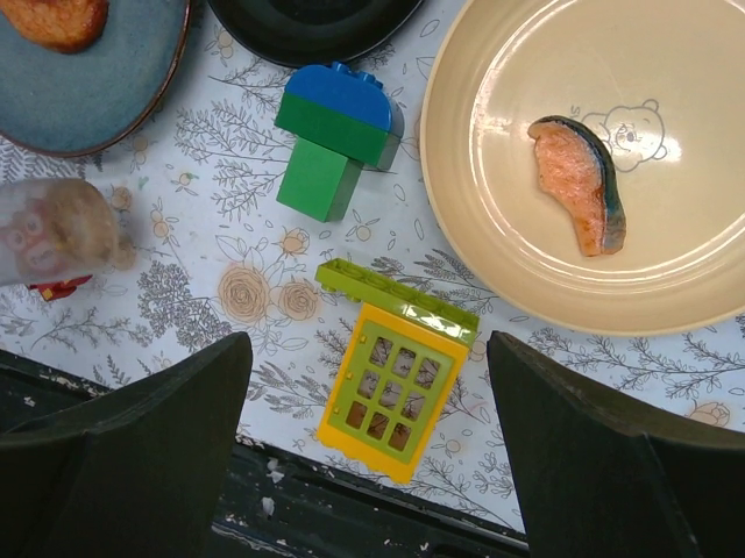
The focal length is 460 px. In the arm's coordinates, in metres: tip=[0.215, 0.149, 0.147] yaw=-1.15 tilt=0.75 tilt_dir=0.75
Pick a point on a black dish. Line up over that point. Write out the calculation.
Black dish: at (296, 34)
Spot straight below the gripper: (436, 278)
Gap right in the picture ≈ -0.081 m
Gap up in the picture ≈ 0.140 m
Picture right, in the arm's axes = (cos(yaw), sin(yaw)) = (cos(-1.15), sin(-1.15)) = (0.408, -0.913)
Picture up, in the arm's axes = (-sin(yaw), cos(yaw)) = (0.913, 0.408)
Move = gap right * picture right + gap up * picture up = -0.081 * (0.408, -0.913) + 0.140 * (0.913, 0.408) = (0.095, 0.131) m
Target = tip + move = (0.215, 0.149) + (0.095, 0.131) = (0.310, 0.280) m
Length of the move = sqrt(0.095^2 + 0.131^2) = 0.162 m
Already lined up (within 0.02 m)? 0.162 >= 0.02, so no
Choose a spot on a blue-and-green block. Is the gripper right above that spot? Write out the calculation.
Blue-and-green block: at (321, 177)
Spot straight below the gripper: (436, 278)
Gap right in the picture ≈ -0.059 m
Gap up in the picture ≈ 0.059 m
Picture right, in the arm's axes = (cos(yaw), sin(yaw)) = (cos(-1.15), sin(-1.15)) = (0.408, -0.913)
Picture up, in the arm's axes = (-sin(yaw), cos(yaw)) = (0.913, 0.408)
Move = gap right * picture right + gap up * picture up = -0.059 * (0.408, -0.913) + 0.059 * (0.913, 0.408) = (0.030, 0.078) m
Target = tip + move = (0.215, 0.149) + (0.030, 0.078) = (0.245, 0.227) m
Length of the move = sqrt(0.030^2 + 0.078^2) = 0.084 m
Lined up (within 0.02 m)? 0.084 >= 0.02, so no
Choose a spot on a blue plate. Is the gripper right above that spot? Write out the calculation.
Blue plate: at (68, 105)
Spot straight below the gripper: (436, 278)
Gap right in the picture ≈ -0.252 m
Gap up in the picture ≈ 0.112 m
Picture right, in the arm's axes = (cos(yaw), sin(yaw)) = (cos(-1.15), sin(-1.15)) = (0.408, -0.913)
Picture up, in the arm's axes = (-sin(yaw), cos(yaw)) = (0.913, 0.408)
Move = gap right * picture right + gap up * picture up = -0.252 * (0.408, -0.913) + 0.112 * (0.913, 0.408) = (-0.001, 0.276) m
Target = tip + move = (0.215, 0.149) + (-0.001, 0.276) = (0.214, 0.425) m
Length of the move = sqrt((-0.001)^2 + 0.276^2) = 0.276 m
Lined up (within 0.02 m)? 0.276 >= 0.02, so no
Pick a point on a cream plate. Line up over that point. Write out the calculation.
Cream plate: at (650, 72)
Spot straight below the gripper: (436, 278)
Gap right in the picture ≈ 0.105 m
Gap up in the picture ≈ 0.109 m
Picture right, in the arm's axes = (cos(yaw), sin(yaw)) = (cos(-1.15), sin(-1.15)) = (0.408, -0.913)
Picture up, in the arm's axes = (-sin(yaw), cos(yaw)) = (0.913, 0.408)
Move = gap right * picture right + gap up * picture up = 0.105 * (0.408, -0.913) + 0.109 * (0.913, 0.408) = (0.142, -0.051) m
Target = tip + move = (0.215, 0.149) + (0.142, -0.051) = (0.357, 0.098) m
Length of the move = sqrt(0.142^2 + (-0.051)^2) = 0.151 m
Already lined up (within 0.02 m)? 0.151 >= 0.02, so no
